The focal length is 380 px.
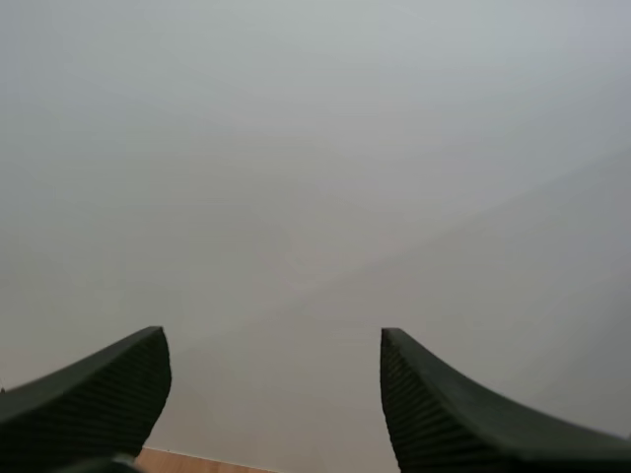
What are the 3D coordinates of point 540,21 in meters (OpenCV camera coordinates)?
(0.189, -0.186, 0.320)

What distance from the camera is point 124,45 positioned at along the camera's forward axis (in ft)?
1.155

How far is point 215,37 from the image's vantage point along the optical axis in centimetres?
34.3

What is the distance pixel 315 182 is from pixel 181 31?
0.605ft

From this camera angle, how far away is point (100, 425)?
0.265 feet

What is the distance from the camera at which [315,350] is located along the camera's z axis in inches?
18.70

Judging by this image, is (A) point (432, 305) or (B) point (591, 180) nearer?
(B) point (591, 180)

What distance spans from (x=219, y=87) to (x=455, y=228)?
27.5 cm

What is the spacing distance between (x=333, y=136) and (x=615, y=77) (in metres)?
0.254

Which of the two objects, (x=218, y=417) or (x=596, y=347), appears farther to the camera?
(x=218, y=417)

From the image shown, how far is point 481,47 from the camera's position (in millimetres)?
331

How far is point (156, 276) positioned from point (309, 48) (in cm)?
30.4

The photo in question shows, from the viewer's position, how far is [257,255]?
0.431m

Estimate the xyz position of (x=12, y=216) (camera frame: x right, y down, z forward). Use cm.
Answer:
(-35.1, -2.8, 43.5)

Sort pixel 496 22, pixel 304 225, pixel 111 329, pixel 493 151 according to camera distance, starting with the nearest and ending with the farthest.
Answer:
pixel 496 22 < pixel 493 151 < pixel 304 225 < pixel 111 329

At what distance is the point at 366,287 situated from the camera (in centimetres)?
43.6

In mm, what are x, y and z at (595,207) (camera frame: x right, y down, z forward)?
(280, -33, 383)

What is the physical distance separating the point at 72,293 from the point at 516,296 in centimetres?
53.0

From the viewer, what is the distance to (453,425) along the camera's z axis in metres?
0.066

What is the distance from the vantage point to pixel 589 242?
398 mm

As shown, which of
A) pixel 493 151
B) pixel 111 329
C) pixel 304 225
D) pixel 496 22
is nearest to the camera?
pixel 496 22

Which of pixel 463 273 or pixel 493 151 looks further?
pixel 463 273

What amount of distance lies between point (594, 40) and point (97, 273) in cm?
56.0
